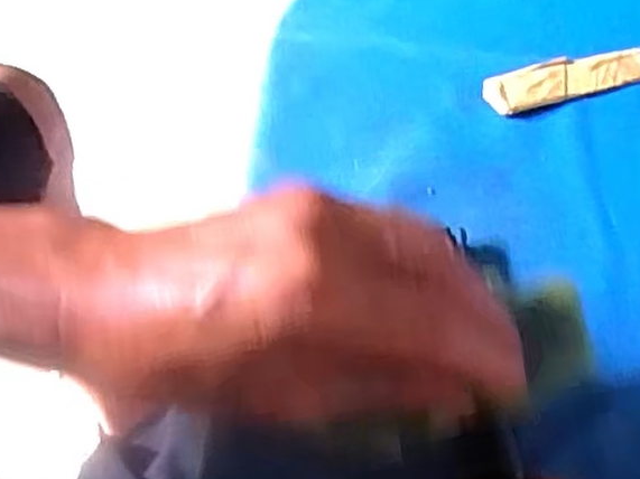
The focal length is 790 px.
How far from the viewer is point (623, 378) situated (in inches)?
12.62

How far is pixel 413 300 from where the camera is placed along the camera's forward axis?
0.240m

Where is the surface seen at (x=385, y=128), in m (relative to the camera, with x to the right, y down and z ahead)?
(0.034, -0.056, 0.399)

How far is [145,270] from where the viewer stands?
0.825 ft

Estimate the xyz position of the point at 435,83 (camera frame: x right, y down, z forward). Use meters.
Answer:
(0.061, -0.080, 0.405)

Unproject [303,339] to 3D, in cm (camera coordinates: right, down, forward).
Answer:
(-0.4, 2.9, 22.7)

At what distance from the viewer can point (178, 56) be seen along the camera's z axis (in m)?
1.450

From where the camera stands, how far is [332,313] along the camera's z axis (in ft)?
0.726

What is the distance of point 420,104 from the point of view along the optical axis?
0.402 m

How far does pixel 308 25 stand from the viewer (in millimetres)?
427

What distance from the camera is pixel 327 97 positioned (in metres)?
0.410

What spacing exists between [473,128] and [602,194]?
0.072 meters

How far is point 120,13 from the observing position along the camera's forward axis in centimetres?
142.1
